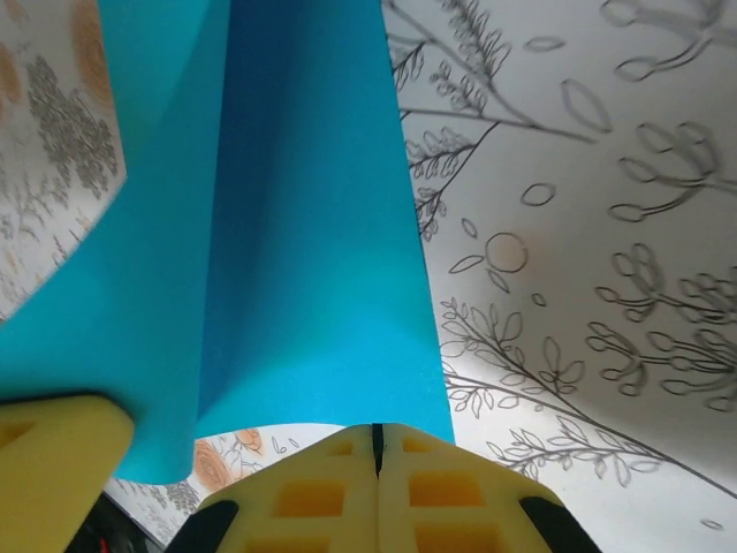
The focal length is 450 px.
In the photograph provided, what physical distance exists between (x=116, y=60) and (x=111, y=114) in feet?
0.078

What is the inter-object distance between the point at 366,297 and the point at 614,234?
6.1 centimetres

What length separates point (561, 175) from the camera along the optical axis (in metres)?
0.083

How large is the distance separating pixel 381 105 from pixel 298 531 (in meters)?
0.084

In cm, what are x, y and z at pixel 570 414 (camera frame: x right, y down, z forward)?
(4.3, 3.0, 9.7)

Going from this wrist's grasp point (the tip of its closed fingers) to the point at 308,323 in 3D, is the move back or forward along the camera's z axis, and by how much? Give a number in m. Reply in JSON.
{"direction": "forward", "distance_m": 0.039}

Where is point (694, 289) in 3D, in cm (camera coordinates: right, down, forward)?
(5.5, 0.2, 7.5)

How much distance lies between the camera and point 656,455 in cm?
8.8

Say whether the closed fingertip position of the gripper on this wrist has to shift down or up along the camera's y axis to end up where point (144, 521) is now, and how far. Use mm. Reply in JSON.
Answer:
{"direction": "down", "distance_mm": 153}

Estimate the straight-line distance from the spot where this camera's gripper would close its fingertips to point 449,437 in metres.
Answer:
0.034

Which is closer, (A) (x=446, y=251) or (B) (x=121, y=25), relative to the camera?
(A) (x=446, y=251)

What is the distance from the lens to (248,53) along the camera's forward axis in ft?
0.373

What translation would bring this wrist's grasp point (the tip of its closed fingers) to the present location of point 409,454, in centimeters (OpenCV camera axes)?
(0.5, -0.5, -1.7)

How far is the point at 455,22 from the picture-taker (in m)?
0.086

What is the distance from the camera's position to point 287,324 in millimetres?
136

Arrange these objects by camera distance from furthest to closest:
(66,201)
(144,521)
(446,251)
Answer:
(144,521)
(66,201)
(446,251)

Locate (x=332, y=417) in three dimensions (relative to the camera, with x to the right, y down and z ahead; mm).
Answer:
(-13, 46, 145)

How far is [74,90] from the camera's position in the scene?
0.630ft

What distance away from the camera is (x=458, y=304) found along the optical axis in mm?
106

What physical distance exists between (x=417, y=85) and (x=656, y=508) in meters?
0.101

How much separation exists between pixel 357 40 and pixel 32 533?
0.370 ft

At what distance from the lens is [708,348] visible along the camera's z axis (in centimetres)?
7.7

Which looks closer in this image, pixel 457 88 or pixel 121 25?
pixel 457 88

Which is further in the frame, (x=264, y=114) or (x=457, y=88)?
(x=264, y=114)

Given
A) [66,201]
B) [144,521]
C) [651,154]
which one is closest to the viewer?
[651,154]

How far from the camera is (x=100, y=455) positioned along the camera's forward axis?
0.280ft

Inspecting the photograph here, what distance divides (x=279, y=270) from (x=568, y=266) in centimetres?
7.9
